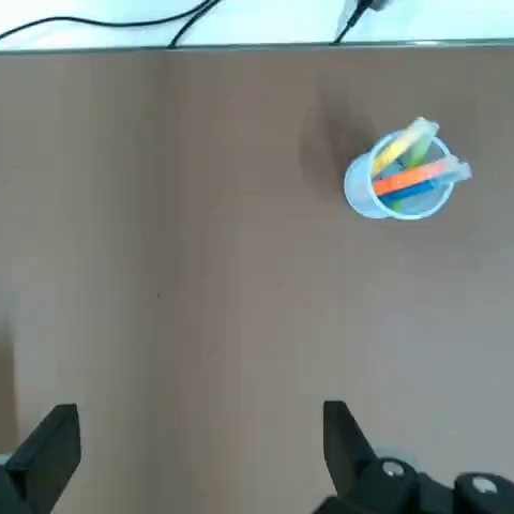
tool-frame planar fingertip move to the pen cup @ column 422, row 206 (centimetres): 21.0 to the right, then 7.7 up
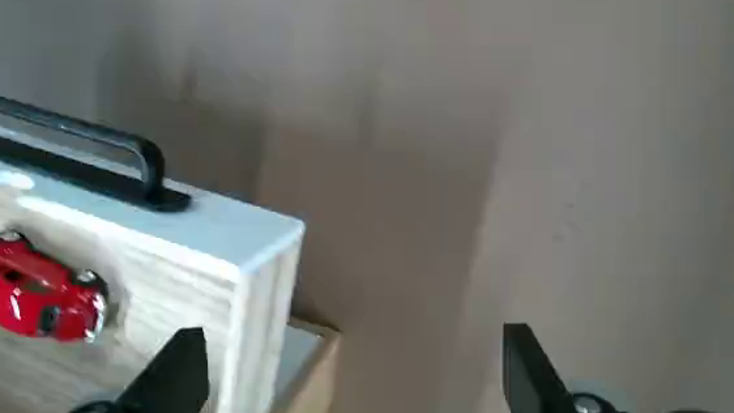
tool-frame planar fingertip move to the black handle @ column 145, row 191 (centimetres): 13.3 to the left, then 1.5 up
